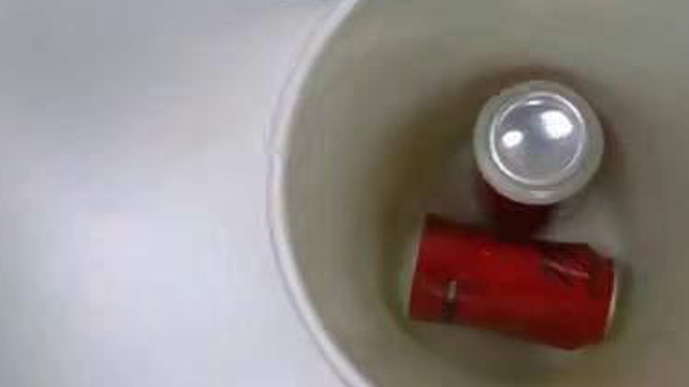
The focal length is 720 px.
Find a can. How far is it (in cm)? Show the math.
Position in the image: (563, 296)
Edges: (413, 265), (615, 305)
Size in pixels = √((615 - 413)² + (305 - 265)²) = 206 px
Real size ≈ 11.7 cm
Distance from the camera = focal length · real size / size in pixels = 720 · 11.7 / 206 = 40.9 cm
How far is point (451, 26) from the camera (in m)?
0.32
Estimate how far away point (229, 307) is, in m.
0.50
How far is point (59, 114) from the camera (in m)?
0.53
